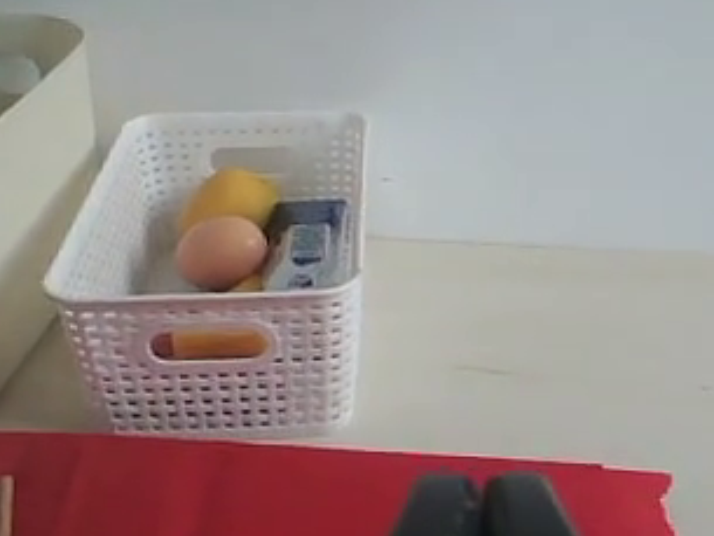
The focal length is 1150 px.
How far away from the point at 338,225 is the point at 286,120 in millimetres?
92

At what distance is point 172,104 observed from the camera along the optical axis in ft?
2.42

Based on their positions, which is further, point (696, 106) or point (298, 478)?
point (696, 106)

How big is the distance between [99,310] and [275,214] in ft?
0.57

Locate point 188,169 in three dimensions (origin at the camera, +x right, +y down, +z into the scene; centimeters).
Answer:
(-10.5, -6.2, 73.5)

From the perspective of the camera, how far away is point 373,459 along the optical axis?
540mm

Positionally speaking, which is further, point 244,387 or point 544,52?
point 544,52

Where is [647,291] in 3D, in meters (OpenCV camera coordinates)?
(0.174, 0.014, 0.680)

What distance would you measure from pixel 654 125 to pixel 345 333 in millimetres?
249

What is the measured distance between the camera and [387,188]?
74.0 cm

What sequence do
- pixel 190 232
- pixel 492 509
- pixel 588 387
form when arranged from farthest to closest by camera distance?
pixel 190 232
pixel 588 387
pixel 492 509

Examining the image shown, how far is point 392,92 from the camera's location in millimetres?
704

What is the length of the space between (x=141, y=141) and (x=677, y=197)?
1.085 ft

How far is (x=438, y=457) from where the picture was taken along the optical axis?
53.6 cm

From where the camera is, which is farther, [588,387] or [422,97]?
[422,97]

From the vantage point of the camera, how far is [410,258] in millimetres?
732

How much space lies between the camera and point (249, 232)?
657mm

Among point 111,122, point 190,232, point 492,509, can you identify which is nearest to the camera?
point 492,509

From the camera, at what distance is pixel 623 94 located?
0.67 metres

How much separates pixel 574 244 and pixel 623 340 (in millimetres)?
110

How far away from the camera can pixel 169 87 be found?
73.3 cm

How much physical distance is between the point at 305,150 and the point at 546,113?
0.15 metres

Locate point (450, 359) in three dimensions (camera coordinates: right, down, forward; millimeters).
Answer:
(52, 50, 635)
